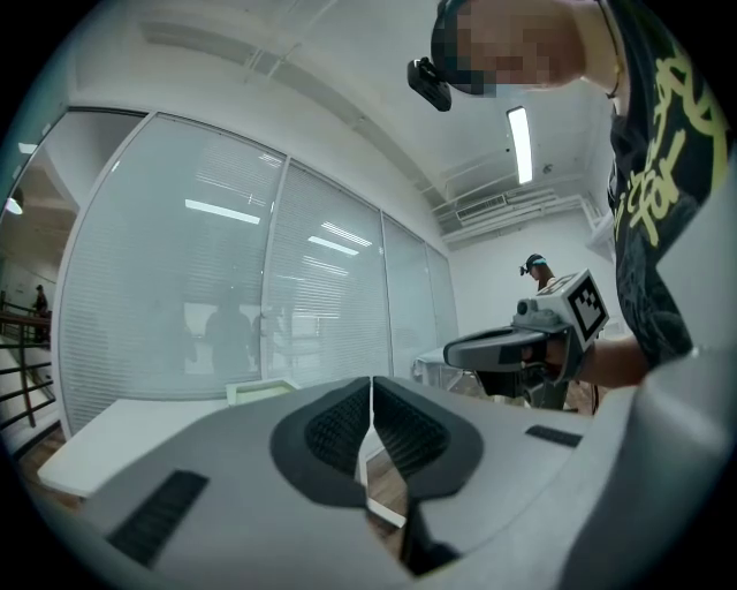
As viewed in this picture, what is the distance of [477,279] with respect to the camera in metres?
2.606

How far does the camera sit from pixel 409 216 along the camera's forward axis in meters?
2.007

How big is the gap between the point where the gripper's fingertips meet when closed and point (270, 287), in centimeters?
87.5

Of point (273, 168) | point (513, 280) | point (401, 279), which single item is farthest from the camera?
point (513, 280)

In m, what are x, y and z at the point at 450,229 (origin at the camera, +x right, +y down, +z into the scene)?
(1.401, -1.113, 2.840)

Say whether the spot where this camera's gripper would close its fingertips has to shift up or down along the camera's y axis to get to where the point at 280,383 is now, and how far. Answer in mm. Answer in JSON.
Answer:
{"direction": "down", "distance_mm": 348}

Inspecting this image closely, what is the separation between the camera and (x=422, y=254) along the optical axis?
2.022 metres

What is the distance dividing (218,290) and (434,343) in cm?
198.4

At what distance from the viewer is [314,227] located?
104.6 centimetres

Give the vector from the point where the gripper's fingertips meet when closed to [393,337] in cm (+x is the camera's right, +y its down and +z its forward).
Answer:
(16.5, 31.5, 128.0)

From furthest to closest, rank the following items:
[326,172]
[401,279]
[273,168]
1. [401,279]
2. [326,172]
3. [273,168]

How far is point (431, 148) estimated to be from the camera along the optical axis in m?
1.851

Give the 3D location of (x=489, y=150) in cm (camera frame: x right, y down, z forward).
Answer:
(165.5, -199.8, 173.9)

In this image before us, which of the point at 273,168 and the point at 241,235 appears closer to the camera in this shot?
the point at 241,235

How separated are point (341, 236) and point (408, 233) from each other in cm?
97.1

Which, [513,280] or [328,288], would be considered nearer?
[328,288]

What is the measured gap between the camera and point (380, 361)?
126.0cm

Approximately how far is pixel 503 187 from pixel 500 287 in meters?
1.753

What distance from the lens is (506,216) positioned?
227.2cm

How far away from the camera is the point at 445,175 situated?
88.43 inches

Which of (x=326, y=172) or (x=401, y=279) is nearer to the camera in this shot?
(x=326, y=172)

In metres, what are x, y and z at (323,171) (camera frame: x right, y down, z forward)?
(-0.372, -0.917, 1.130)

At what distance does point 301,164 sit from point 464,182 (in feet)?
8.336

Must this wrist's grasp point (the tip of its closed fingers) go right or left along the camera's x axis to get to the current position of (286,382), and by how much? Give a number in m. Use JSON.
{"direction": "left", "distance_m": 0.383}

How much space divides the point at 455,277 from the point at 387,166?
6.621 ft

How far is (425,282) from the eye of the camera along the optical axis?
196.0 cm

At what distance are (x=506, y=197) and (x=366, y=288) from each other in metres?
2.961
